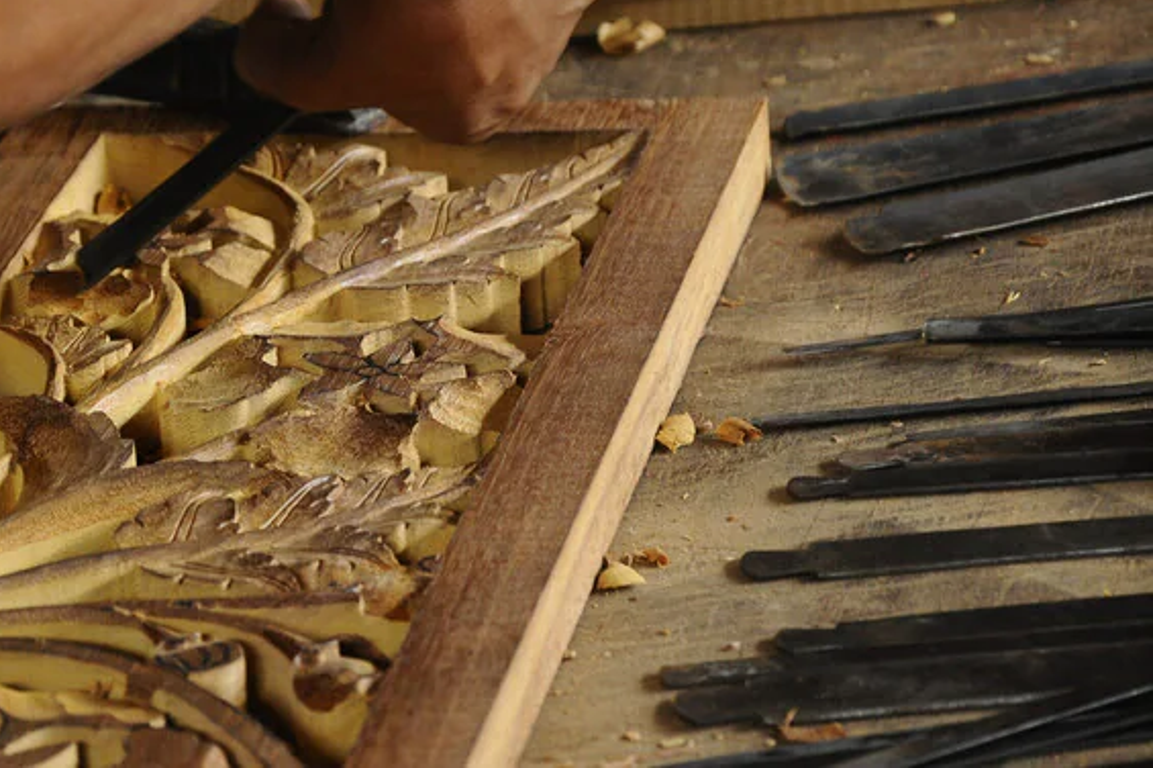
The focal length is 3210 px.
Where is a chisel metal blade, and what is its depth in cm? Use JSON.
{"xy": [180, 193], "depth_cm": 115.5}
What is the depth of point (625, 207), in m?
1.15
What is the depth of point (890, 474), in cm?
101.0
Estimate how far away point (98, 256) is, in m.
1.15
